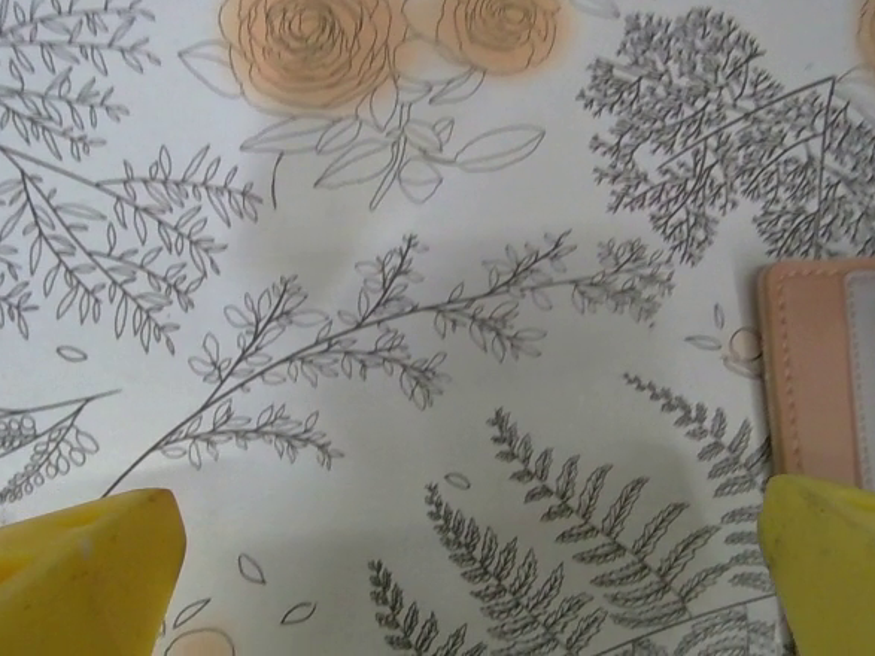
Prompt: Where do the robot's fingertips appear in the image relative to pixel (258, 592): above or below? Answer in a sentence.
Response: In the image, the robot's fingertips are above pixel (258, 592).

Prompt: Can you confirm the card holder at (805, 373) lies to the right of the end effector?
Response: yes

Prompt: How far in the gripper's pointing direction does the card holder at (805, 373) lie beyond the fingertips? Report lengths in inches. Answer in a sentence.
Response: The forward distance from the fingertips along the tool axis to the card holder at (805, 373) is 1.4 inches.

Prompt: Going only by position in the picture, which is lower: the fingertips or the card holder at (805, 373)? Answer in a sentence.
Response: In the picture, the fingertips appear lower than the card holder at (805, 373).

